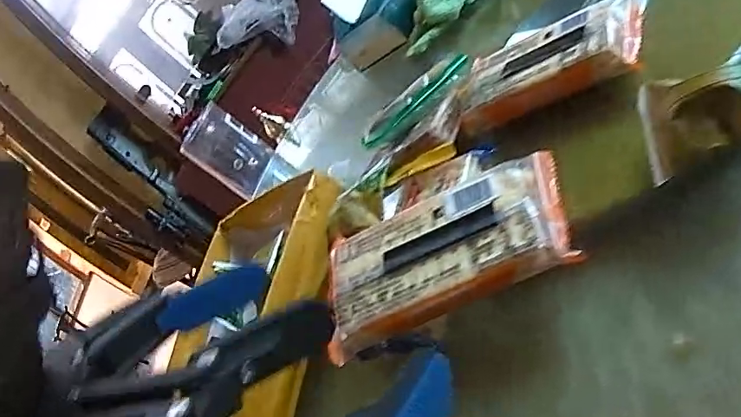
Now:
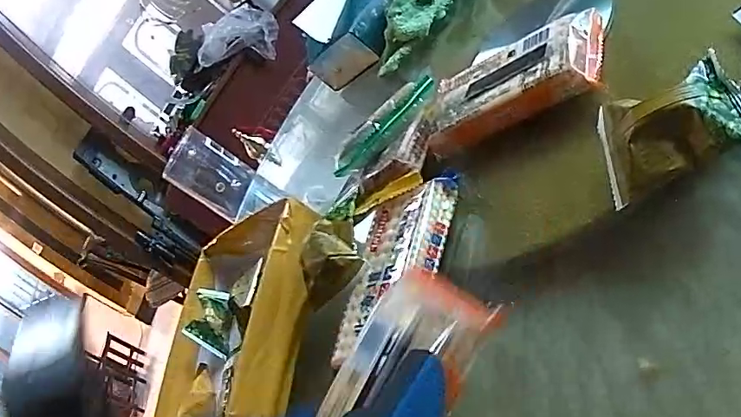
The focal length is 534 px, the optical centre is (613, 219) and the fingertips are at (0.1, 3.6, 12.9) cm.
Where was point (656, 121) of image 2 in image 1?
[699, 99]
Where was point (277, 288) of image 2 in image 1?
[300, 260]
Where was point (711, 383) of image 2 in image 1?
out of view
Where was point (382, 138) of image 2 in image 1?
[414, 112]
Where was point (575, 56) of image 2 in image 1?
[614, 38]
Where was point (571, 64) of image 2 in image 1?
[610, 46]
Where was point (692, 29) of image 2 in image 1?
[730, 17]
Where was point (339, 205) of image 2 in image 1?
[369, 177]
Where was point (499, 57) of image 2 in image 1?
[536, 38]
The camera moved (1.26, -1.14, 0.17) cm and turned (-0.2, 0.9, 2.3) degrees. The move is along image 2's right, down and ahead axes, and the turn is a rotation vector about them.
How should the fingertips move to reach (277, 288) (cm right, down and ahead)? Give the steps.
In image 1: (300, 260)
Lens distortion: too large to triangulate
Estimated depth ≈ 28.6 cm
Right of the camera ≈ -21.2 cm
Down from the camera ≈ 4.3 cm
Offset = (right, down, depth) - fingertips = (-21.2, 4.3, 28.6) - (0.1, 3.6, 12.9) = (-21.3, 0.7, 15.7) cm
If I closed now, would that point be between the fingertips? no
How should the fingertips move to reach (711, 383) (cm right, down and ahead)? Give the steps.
In image 1: out of view, so can't triangulate
Estimated depth ≈ 19.4 cm
Right of the camera ≈ 3.7 cm
Down from the camera ≈ 6.2 cm
Offset = (right, down, depth) - fingertips = (3.7, 6.2, 19.4) - (0.1, 3.6, 12.9) = (3.6, 2.6, 6.5) cm
If I closed now, would that point be between the fingertips? no
